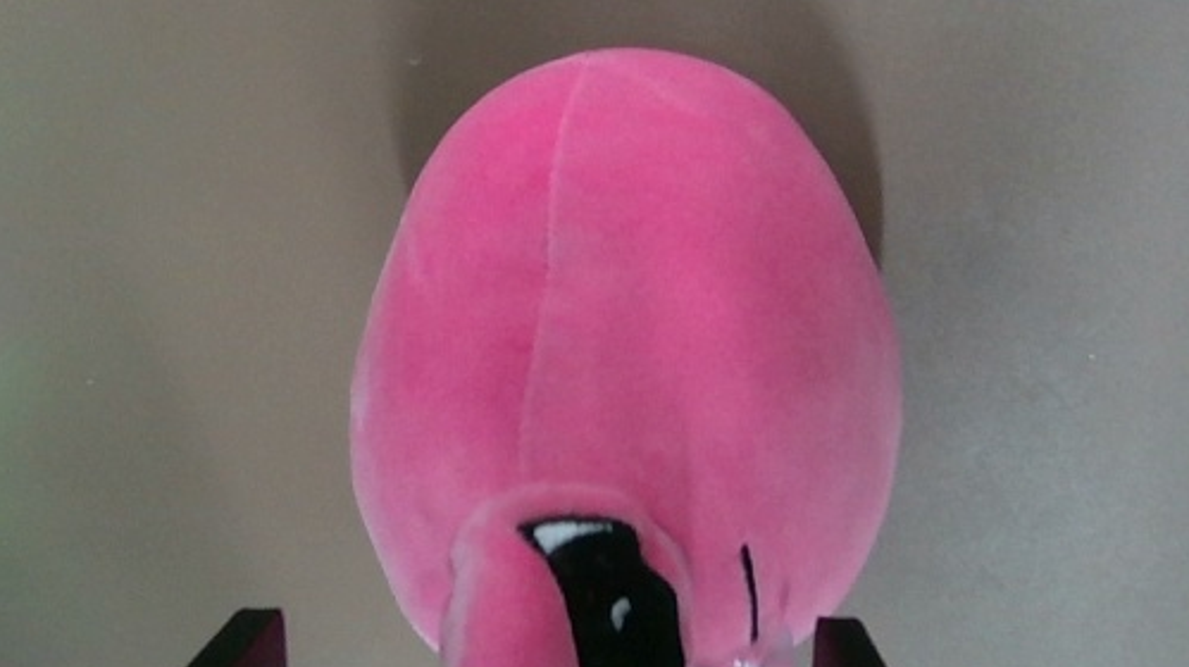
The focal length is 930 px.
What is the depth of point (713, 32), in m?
0.249
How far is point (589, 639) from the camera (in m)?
0.144
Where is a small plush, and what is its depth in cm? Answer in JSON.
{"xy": [630, 387], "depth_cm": 17.7}
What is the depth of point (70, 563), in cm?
50.2
